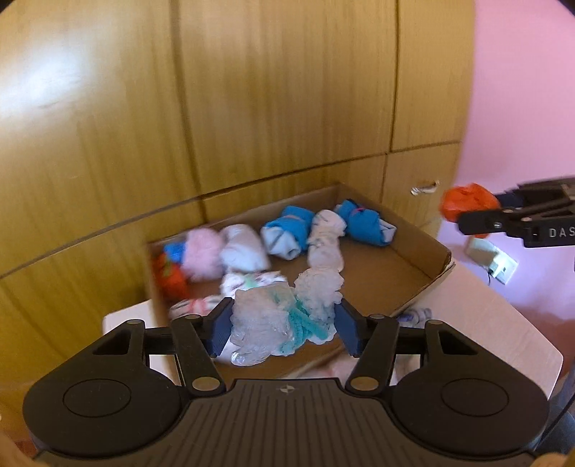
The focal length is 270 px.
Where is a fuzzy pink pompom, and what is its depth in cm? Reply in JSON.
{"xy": [204, 244], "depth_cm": 30.6}
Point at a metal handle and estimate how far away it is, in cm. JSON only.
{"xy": [430, 188], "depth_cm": 57.7}
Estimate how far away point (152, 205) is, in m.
0.30
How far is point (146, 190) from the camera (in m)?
0.28
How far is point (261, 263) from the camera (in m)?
0.30
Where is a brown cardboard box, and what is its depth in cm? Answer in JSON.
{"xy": [386, 279], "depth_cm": 31.7}
